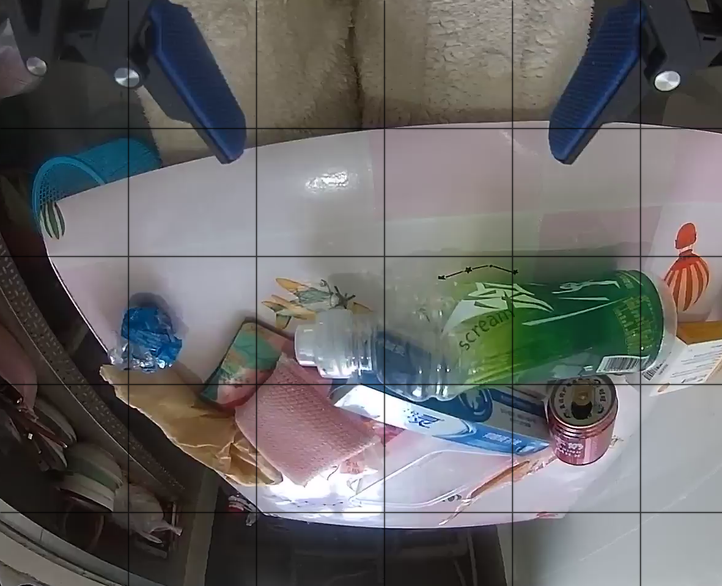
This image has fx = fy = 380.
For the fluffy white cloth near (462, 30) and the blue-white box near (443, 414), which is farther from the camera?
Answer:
The blue-white box.
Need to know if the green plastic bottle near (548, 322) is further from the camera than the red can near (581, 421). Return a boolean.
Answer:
False
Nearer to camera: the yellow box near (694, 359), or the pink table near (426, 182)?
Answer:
The pink table.
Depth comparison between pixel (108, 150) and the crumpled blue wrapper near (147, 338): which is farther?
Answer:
Pixel (108, 150).
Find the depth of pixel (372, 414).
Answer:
24.9 centimetres.
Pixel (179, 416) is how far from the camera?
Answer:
28.6 centimetres.
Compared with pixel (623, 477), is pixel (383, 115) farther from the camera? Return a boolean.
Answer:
False
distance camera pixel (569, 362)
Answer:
18.4 centimetres.
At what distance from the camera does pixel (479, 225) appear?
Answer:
20.5 centimetres.
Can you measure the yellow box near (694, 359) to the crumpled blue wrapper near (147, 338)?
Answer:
45.3 centimetres.
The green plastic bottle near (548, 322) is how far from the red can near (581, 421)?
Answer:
14.0 centimetres.
